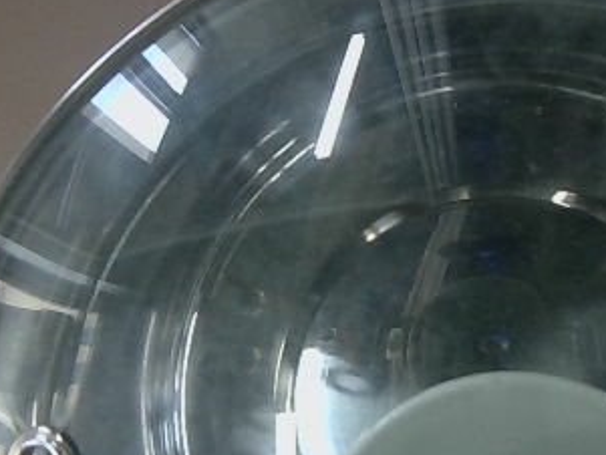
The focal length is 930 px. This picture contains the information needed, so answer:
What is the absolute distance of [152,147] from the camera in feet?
0.666

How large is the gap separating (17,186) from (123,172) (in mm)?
21

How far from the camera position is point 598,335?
0.233 meters

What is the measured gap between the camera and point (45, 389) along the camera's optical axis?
205 millimetres

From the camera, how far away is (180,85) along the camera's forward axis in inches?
7.80

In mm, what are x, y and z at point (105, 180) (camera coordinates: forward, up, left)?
(202, 10, 41)

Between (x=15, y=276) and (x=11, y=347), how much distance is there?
0.015 metres

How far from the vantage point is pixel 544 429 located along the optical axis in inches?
5.47

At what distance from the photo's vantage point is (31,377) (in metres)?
0.203

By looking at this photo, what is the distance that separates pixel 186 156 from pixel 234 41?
28 mm

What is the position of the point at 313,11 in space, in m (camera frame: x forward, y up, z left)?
(0.191, 0.044, -0.002)

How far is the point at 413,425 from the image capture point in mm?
146

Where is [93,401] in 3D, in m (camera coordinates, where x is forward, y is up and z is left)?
(0.211, -0.038, 0.045)

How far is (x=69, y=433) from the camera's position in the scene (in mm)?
207

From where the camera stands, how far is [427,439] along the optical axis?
143 millimetres
